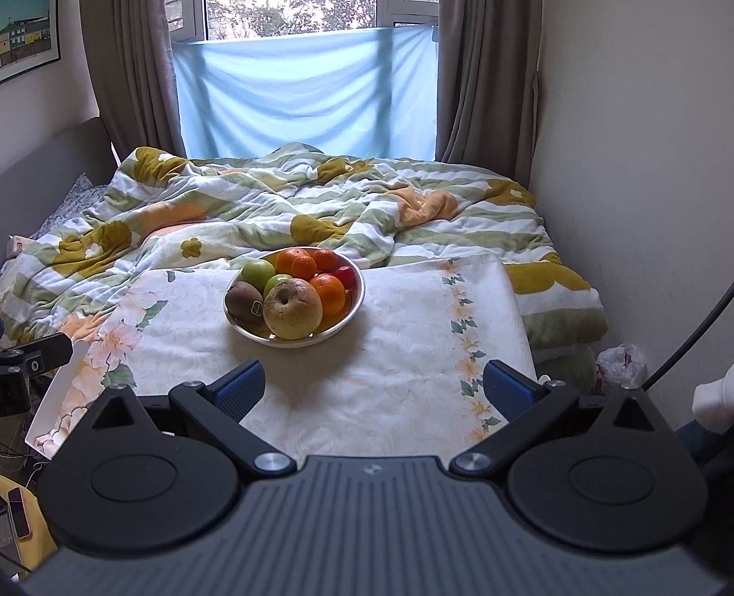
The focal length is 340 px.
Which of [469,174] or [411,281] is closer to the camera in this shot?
[411,281]

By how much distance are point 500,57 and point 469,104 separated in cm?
26.6

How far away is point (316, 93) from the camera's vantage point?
1.43m

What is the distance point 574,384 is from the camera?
66.1 cm

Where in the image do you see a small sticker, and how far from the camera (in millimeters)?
[257,309], 426 millimeters

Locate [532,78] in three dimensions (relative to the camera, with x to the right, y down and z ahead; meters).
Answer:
(0.664, -0.839, 1.110)

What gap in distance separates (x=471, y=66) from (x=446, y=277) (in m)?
1.11

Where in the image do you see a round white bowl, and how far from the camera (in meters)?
(348, 316), 0.423 meters

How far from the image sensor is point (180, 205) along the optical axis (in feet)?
3.18

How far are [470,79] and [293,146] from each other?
82.2 cm

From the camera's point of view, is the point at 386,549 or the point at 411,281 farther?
the point at 411,281

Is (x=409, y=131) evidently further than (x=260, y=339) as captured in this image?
Yes

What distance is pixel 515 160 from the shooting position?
55.72 inches

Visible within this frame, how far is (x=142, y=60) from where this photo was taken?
1.06 m

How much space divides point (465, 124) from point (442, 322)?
1197 mm

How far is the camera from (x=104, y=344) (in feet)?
1.34

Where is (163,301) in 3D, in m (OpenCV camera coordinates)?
(-0.341, 0.033, 0.488)

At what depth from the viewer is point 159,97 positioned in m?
1.21

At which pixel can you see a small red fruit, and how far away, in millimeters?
[346, 274], 477 millimeters

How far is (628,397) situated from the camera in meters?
0.07
